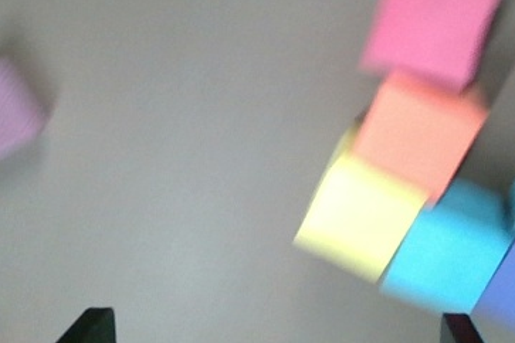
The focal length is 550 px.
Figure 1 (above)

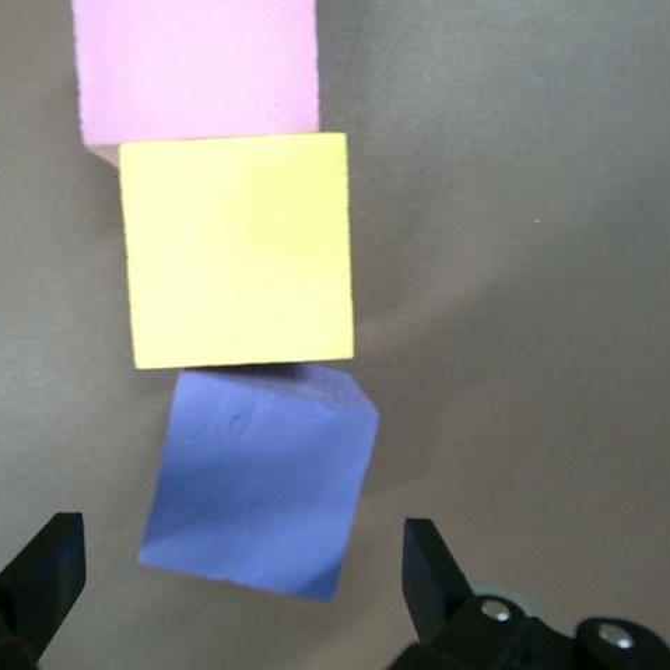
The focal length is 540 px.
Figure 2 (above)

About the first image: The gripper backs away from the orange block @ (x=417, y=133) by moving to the left.
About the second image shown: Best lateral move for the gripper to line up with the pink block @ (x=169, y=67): left.
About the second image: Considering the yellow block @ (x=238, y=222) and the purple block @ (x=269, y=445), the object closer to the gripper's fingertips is the purple block.
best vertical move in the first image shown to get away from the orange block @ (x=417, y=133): down
